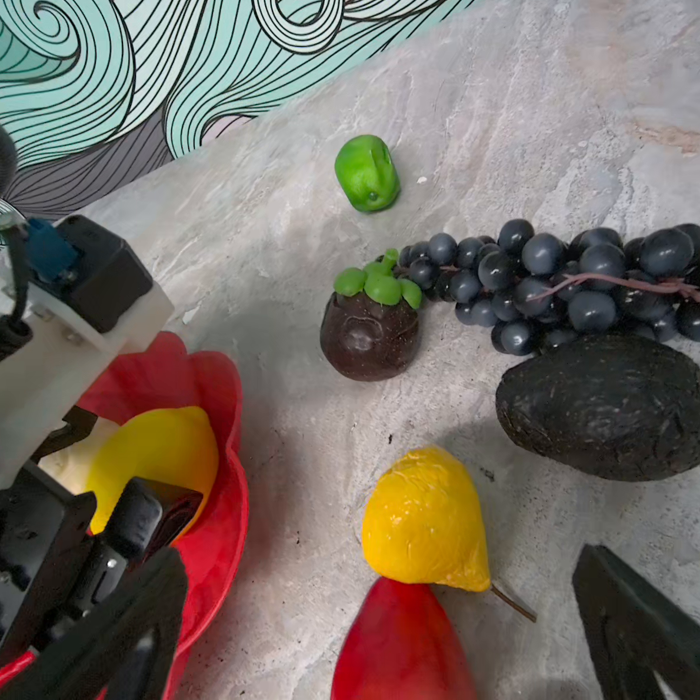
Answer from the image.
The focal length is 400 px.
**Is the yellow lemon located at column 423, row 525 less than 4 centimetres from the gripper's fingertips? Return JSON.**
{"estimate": false}

